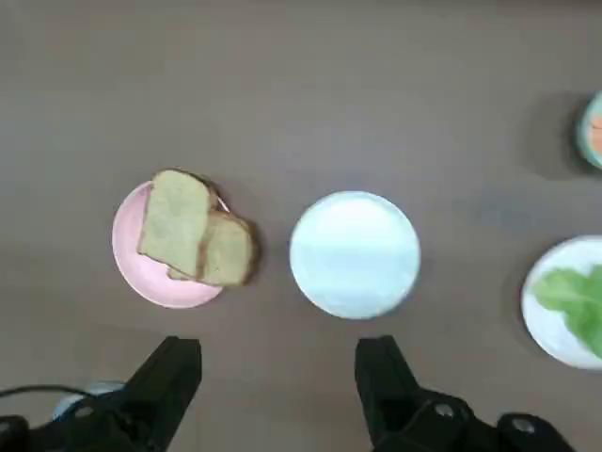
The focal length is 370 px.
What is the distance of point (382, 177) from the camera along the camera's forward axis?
534mm

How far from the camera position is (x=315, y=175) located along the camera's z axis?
0.544 m

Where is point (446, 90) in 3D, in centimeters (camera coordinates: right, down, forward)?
(20.2, -19.7, 51.4)

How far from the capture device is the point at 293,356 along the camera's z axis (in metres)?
0.574

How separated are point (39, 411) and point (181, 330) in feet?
1.019

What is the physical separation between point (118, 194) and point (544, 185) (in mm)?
642

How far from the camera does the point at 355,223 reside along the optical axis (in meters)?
0.534

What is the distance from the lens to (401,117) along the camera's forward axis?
0.524 metres

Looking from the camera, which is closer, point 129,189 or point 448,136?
point 448,136

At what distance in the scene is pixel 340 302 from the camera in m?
0.545

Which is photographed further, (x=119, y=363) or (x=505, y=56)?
(x=119, y=363)

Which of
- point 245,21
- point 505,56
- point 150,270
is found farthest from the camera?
point 150,270

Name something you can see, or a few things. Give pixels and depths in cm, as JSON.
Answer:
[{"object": "counter", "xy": [301, 93], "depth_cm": 53.6}, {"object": "empty white plate", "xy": [354, 253], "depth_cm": 53.6}, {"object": "pink plate", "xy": [141, 274], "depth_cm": 57.4}]

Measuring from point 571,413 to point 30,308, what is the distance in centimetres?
87.9

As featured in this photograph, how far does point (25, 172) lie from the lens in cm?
59.4

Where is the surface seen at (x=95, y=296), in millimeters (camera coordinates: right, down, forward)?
(-347, 110, 602)

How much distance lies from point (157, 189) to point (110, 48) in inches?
9.61

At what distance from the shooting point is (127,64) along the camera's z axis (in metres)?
0.560
